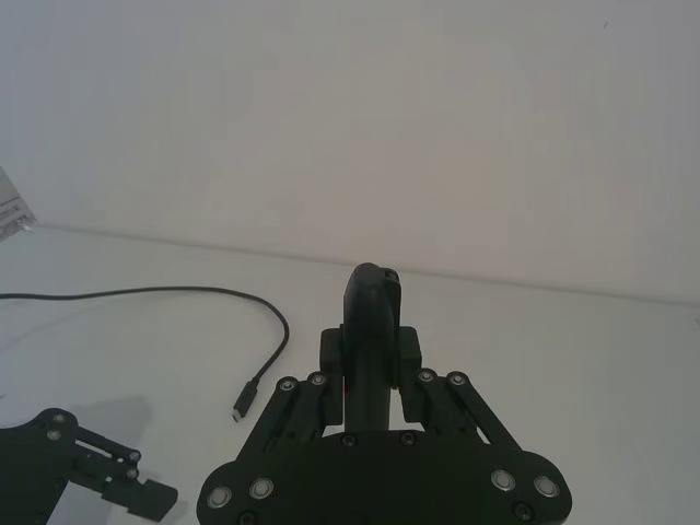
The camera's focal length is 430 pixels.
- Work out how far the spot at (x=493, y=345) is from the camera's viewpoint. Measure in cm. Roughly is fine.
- It's about 44 cm away.
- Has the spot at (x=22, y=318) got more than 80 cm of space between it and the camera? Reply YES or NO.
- NO
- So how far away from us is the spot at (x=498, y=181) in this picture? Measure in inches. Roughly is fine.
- Depth: 20 in.
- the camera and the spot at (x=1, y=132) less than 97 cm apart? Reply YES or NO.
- YES
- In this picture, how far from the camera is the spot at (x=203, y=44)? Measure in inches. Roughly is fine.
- Its depth is about 20 in.
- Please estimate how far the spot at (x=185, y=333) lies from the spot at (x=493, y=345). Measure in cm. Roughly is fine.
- About 32 cm, straight-line.
